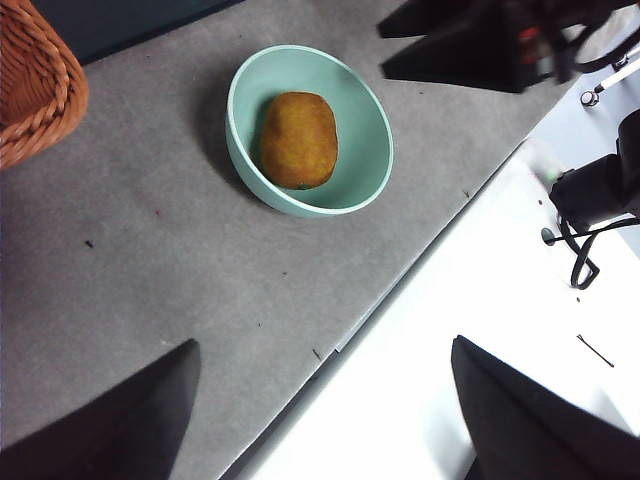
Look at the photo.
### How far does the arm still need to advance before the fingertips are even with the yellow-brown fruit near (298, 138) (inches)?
7.9 inches in the pointing direction.

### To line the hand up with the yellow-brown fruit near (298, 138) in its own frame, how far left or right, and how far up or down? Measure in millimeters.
It's 21 millimeters to the left and 29 millimeters up in the gripper's frame.

